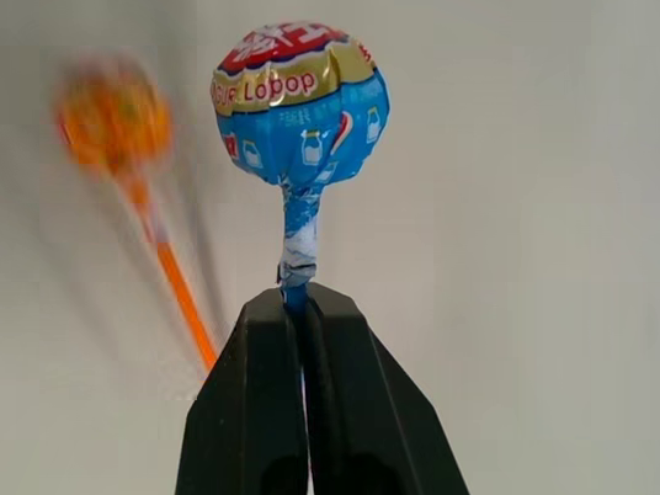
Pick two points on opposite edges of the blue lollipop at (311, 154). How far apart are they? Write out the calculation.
Physical span ≈ 2.6 cm
Edge pixels: (257, 176), (385, 125)
Span in the image = √((385 - 257)² + (176 - 125)²) = 138 px
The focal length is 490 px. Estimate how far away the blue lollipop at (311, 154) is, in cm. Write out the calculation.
Depth = focal length × physical span / span in the image = 490 × 2.6 / 138 = 9.2 cm
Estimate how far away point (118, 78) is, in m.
0.135
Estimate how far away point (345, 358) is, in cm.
7.1
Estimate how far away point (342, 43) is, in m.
0.088
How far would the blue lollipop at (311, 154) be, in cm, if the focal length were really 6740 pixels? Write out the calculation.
Depth = focal length × physical span / span in the image = 6740 × 2.6 / 138 = 127.0 cm
